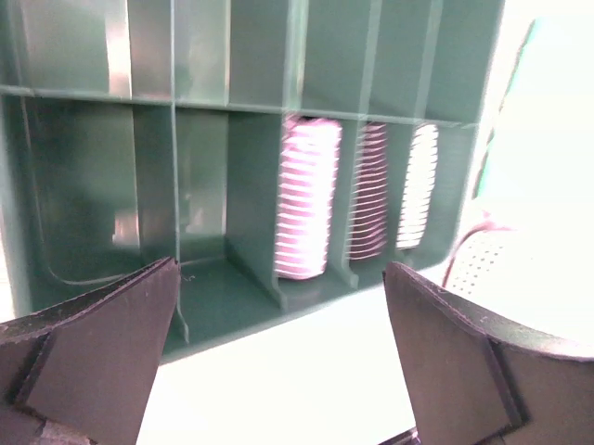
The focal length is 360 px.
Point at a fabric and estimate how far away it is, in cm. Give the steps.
Pixel: (312, 139)
Edges: (295, 279), (314, 119)
Size in the image = sqrt((314 - 295)^2 + (279 - 119)^2) = 161 px
Physical size: about 10.2 cm
Distance from the camera = focal length * physical size / size in the image = 360 * 10.2 / 161 = 22.8 cm
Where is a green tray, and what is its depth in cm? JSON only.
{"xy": [153, 139], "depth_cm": 18.3}
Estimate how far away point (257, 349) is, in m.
0.32
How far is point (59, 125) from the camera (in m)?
0.19
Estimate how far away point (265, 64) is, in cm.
20.0
